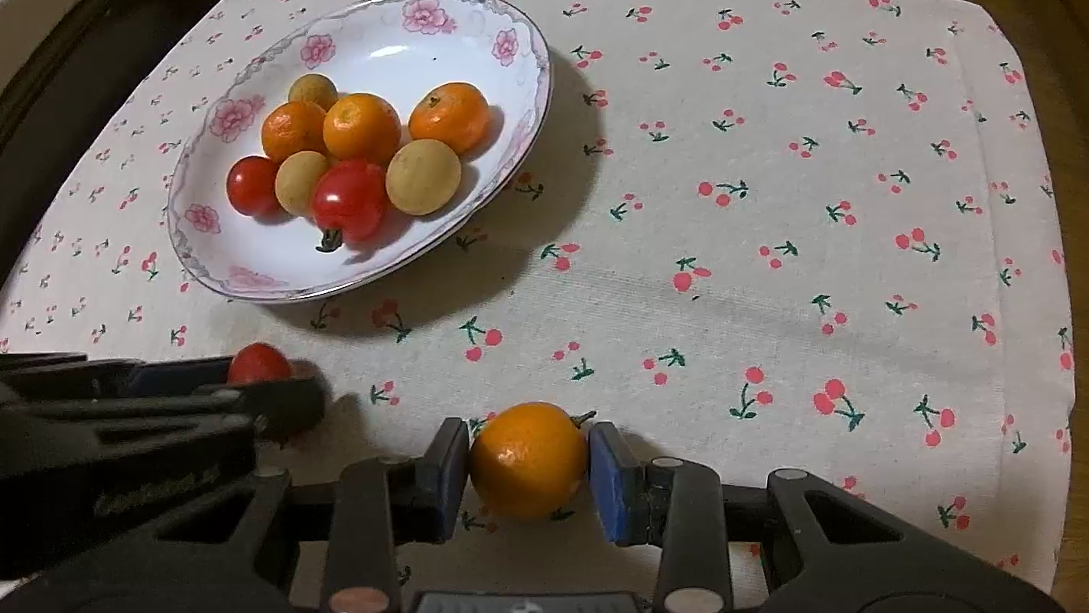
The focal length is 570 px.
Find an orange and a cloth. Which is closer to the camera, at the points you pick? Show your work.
Orange: at (530, 455), depth ≈ 13.0 cm
Cloth: at (777, 234), depth ≈ 19.4 cm
Compare the depths: 13.0 < 19.4
Closer to the camera: orange
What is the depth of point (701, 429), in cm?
17.1
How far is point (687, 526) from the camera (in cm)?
7.5
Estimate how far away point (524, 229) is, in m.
0.22
